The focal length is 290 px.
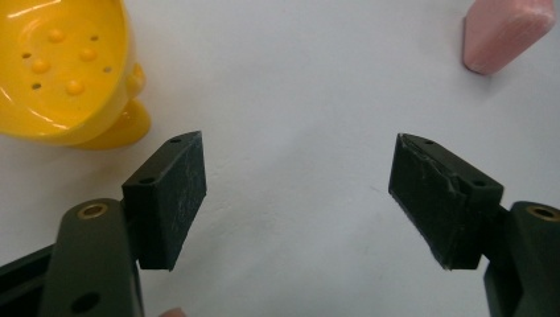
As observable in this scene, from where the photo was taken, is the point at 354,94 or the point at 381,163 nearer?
the point at 381,163

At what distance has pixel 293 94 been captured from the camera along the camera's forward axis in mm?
190

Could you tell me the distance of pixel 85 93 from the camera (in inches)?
5.42

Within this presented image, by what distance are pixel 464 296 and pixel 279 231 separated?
0.10 meters

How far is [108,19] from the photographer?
152mm

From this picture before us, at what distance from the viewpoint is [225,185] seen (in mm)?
155

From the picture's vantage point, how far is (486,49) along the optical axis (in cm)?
21.2

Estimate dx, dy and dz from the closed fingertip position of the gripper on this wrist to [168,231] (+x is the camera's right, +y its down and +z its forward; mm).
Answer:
(-35, 25, -29)

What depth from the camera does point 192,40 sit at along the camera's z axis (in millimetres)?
195

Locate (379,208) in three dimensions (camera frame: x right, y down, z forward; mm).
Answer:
(58, 28, 166)

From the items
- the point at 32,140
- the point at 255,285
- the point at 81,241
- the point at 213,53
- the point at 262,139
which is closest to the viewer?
the point at 81,241

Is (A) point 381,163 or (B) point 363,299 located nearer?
(B) point 363,299

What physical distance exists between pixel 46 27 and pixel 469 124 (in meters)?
0.27

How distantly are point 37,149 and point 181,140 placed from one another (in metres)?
0.10

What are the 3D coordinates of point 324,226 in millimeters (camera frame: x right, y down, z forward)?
(24, 37, 155)

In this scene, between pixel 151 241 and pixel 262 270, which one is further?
pixel 262 270

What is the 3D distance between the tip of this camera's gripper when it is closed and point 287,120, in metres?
0.07

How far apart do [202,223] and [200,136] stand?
0.06 meters

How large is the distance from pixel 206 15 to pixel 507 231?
0.21 m

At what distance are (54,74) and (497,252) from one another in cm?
18.9

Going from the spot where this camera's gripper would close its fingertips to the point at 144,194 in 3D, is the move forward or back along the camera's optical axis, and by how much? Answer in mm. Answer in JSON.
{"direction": "back", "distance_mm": 35}

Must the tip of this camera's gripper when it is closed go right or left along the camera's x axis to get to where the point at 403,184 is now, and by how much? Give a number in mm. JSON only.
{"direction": "right", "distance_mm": 39}

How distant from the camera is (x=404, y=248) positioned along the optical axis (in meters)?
0.16

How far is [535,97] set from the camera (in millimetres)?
235

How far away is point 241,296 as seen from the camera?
0.13 meters

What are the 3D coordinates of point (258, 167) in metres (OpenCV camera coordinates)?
(-0.012, 0.005, 0.163)

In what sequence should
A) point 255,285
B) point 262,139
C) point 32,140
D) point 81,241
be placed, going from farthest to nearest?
point 262,139, point 255,285, point 32,140, point 81,241
